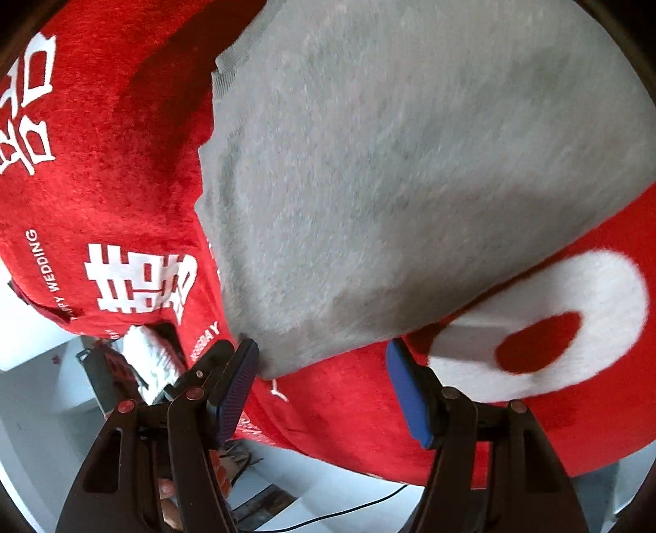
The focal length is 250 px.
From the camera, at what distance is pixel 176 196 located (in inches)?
12.98

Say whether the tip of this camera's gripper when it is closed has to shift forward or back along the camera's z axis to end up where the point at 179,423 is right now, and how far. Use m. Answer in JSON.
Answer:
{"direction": "back", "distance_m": 0.071}

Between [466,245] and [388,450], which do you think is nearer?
[466,245]

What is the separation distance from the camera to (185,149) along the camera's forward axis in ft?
0.851

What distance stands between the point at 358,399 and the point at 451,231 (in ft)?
0.504

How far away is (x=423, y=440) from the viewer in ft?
0.214

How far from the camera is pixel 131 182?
25.7 cm

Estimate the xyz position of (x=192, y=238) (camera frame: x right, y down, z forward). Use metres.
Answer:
(-0.249, -0.076, 0.434)

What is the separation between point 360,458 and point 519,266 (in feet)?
0.797

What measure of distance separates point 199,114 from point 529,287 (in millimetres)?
337

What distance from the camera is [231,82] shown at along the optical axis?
17.0 cm

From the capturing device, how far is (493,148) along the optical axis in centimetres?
8.3

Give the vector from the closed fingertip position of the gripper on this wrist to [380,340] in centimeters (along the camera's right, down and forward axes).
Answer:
(3.6, 0.3, 2.7)

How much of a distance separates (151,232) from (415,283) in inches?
17.96

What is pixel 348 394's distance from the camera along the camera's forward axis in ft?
0.657

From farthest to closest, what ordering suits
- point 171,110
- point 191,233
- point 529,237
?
1. point 191,233
2. point 171,110
3. point 529,237

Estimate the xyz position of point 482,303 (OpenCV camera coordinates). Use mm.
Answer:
(78, 12, 106)

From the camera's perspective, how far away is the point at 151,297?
605mm

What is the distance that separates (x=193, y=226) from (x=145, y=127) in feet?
0.739

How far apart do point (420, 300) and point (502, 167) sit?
8.1 cm

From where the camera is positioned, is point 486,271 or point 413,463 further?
point 413,463

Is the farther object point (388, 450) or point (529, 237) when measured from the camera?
point (388, 450)

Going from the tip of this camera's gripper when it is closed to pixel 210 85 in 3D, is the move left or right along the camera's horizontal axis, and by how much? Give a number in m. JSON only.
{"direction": "left", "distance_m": 0.123}

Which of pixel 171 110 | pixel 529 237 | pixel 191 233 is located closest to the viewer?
pixel 529 237

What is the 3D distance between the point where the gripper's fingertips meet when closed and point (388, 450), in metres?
0.146

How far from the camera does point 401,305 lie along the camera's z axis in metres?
0.139

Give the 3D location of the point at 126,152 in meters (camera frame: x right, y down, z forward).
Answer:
(-0.242, -0.155, 0.211)
